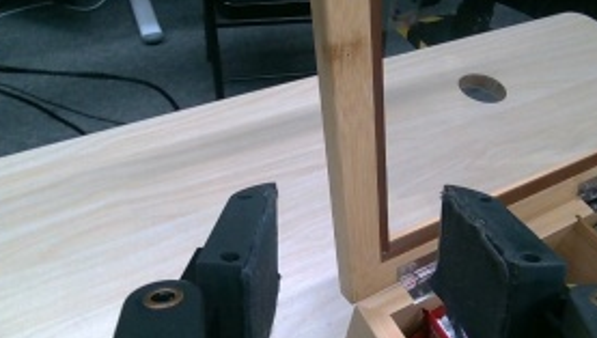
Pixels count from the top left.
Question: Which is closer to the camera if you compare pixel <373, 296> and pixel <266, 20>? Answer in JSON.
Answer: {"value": "pixel <373, 296>"}

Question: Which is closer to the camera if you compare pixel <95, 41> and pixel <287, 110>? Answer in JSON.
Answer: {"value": "pixel <287, 110>"}

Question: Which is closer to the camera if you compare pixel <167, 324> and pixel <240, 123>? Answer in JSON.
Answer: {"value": "pixel <167, 324>"}

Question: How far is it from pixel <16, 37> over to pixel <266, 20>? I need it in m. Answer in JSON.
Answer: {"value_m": 1.011}

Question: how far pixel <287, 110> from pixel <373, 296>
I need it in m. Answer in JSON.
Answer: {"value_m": 0.248}

